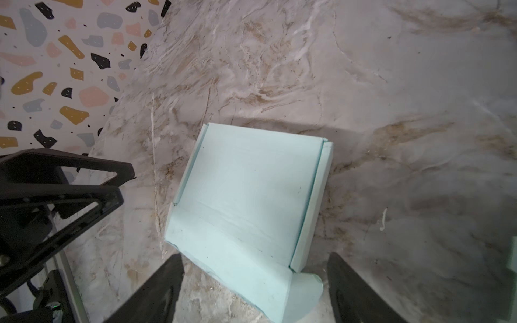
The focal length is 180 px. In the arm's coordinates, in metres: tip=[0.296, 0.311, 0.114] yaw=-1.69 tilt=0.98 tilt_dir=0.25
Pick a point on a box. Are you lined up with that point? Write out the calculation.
Box: at (252, 190)
Spot straight below the gripper: (287, 257)
Error right in the image ≈ -0.029 m
Error up in the image ≈ 0.053 m
Image right, in the arm's axes = (cos(yaw), sin(yaw)) = (cos(-1.69), sin(-1.69)) = (-0.119, -0.993)
Image up, in the arm's axes = (-sin(yaw), cos(yaw)) = (0.993, -0.119)
Move = error right * image right + error up * image up = -0.029 * (-0.119, -0.993) + 0.053 * (0.993, -0.119) = (0.056, 0.022) m
Goal = tip + move = (0.296, 0.311) + (0.056, 0.022) = (0.352, 0.333) m
Distance to move = sqrt(0.056^2 + 0.022^2) = 0.060 m
Lined up (within 0.02 m)? 0.060 >= 0.02, so no
